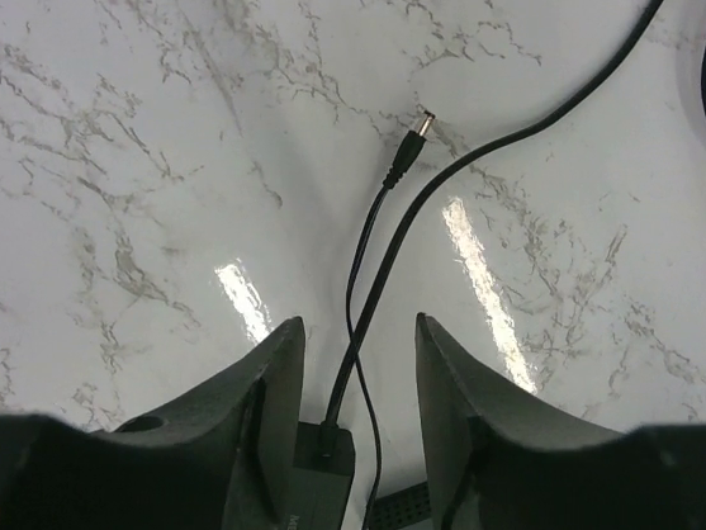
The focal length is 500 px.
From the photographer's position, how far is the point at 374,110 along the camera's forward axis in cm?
21.1

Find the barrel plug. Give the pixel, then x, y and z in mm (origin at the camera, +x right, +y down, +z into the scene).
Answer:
[410, 147], at (23, -48, 203)

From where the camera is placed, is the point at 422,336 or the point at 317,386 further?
the point at 317,386

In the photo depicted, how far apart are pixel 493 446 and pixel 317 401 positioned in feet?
0.613

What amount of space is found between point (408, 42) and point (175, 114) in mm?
102

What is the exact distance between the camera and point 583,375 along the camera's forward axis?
9.51 inches

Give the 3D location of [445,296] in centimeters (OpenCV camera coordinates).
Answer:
(4.3, 1.4, 23.0)

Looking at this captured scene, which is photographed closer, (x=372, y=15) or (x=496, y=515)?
(x=496, y=515)

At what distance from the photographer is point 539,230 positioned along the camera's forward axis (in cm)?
22.5

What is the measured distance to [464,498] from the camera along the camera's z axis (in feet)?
0.249

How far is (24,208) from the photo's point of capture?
0.215 metres

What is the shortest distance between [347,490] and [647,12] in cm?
23.9

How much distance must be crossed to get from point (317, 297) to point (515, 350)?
3.87 inches

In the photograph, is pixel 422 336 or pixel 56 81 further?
pixel 56 81

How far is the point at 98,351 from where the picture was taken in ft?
0.753

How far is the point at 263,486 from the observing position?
0.271ft

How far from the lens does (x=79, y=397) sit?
0.234 metres

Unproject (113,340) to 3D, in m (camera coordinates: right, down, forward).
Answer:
(-0.110, 0.035, 0.229)
